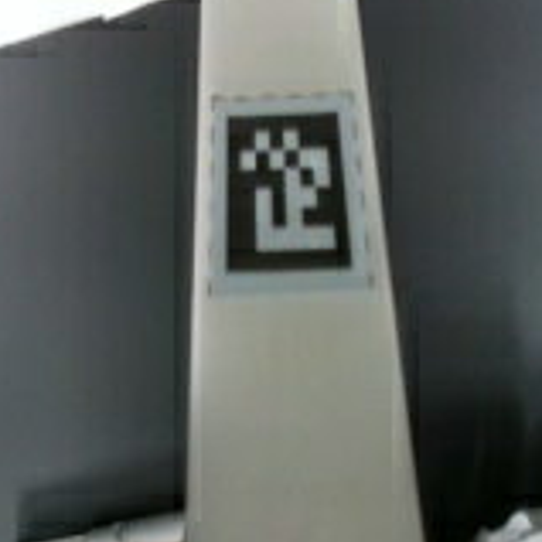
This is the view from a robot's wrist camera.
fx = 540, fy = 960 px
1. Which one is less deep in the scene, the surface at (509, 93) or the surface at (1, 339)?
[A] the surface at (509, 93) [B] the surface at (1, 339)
[A]
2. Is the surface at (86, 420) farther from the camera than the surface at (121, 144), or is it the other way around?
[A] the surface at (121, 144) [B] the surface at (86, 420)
[B]
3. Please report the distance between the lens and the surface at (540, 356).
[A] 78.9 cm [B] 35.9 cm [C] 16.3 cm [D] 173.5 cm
[B]
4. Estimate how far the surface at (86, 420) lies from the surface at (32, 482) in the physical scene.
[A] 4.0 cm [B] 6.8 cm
[B]
